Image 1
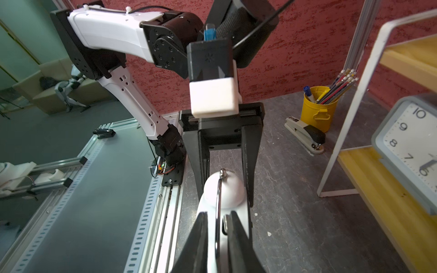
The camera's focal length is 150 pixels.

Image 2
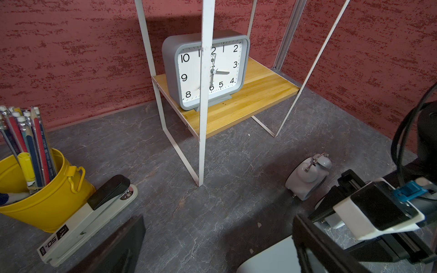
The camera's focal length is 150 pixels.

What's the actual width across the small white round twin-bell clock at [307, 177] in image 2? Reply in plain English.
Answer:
The span of the small white round twin-bell clock at [307, 177] in image 2 from edge to edge is 59 millimetres.
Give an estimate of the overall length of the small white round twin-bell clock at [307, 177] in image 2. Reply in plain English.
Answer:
The object referred to as the small white round twin-bell clock at [307, 177] in image 2 is roughly 100 millimetres long.
